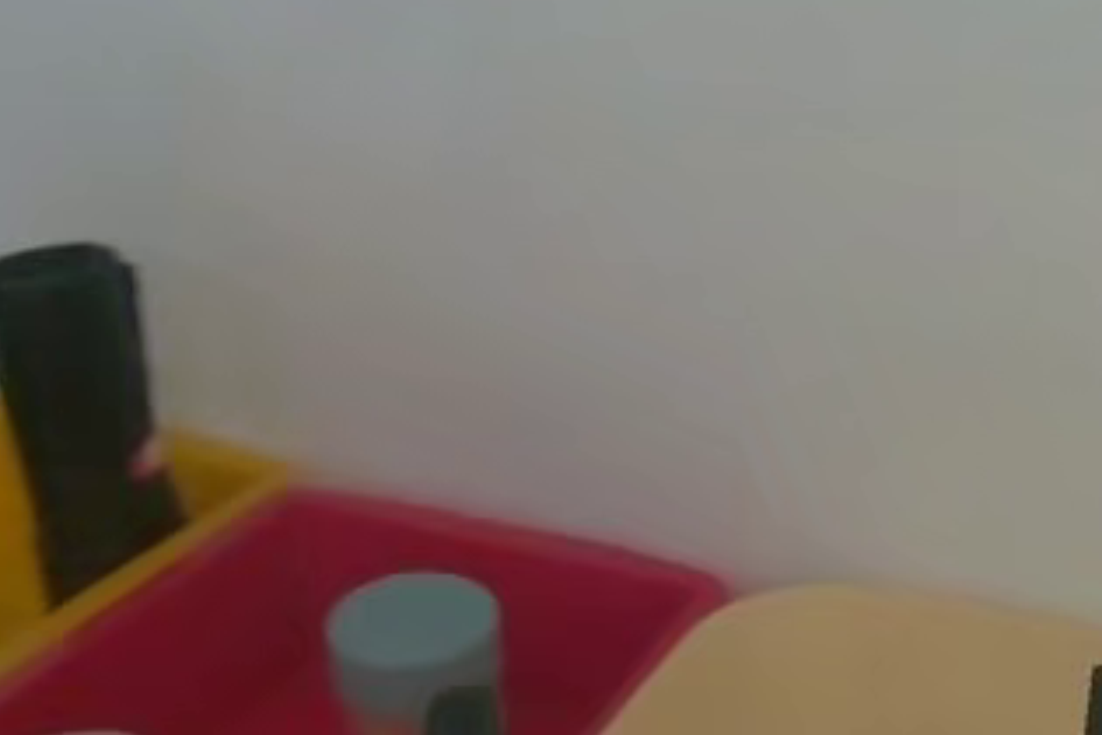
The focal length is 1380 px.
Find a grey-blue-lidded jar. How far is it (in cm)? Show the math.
Pixel: (411, 638)
Opposite edges: (348, 708), (498, 672)
Apparent size = √((498 − 348)² + (708 − 672)²) = 154 px
Physical size ≈ 4.3 cm
Depth = focal length × physical size / apparent size = 1380 × 4.3 / 154 = 38.5 cm
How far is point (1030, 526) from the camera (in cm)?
41.9
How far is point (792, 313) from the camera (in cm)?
42.3
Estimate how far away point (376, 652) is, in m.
0.384
